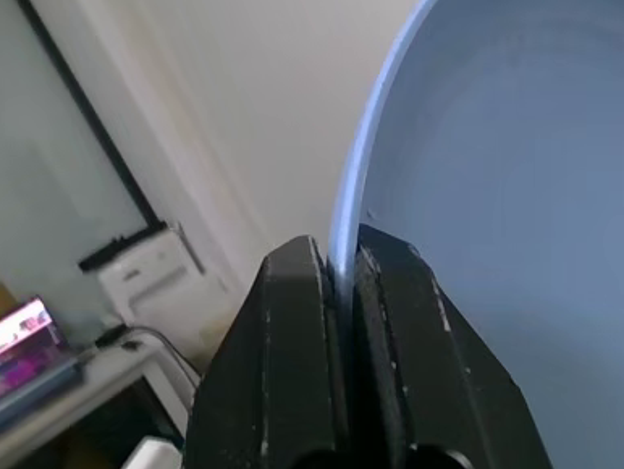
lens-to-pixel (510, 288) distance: 12.9 cm
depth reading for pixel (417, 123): 11.9 cm
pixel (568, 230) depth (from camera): 14.2 cm
